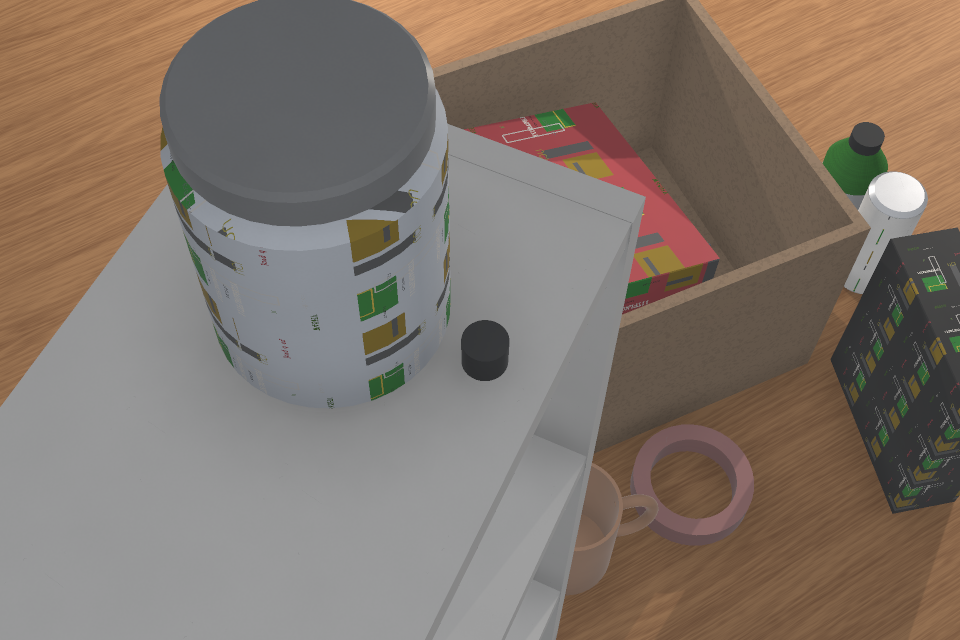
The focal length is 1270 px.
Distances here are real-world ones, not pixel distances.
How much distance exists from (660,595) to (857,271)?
374 mm

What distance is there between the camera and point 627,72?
1212 mm

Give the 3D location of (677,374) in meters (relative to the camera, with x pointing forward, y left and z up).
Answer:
(1.089, -0.169, -0.047)

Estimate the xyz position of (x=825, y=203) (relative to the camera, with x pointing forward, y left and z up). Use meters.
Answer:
(1.050, -0.286, 0.096)

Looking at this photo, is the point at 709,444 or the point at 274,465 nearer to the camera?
the point at 274,465

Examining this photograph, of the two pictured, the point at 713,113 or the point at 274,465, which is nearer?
the point at 274,465

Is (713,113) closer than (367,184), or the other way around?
(367,184)

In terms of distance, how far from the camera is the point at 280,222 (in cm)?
35.5

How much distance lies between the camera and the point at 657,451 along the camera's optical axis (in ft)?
3.704

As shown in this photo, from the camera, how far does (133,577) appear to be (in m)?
0.416

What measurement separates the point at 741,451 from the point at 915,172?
403 millimetres

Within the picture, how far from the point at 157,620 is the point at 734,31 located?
1.172 m

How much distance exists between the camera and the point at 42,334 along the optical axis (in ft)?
3.978

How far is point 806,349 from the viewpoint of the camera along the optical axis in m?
1.175

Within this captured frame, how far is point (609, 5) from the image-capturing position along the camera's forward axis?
1.449 metres

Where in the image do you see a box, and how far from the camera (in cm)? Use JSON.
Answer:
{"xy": [908, 369], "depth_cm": 104.5}

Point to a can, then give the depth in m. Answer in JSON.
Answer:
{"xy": [887, 219], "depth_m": 1.141}

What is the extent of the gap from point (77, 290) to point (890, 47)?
2.997 ft

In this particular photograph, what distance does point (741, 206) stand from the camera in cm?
119.4
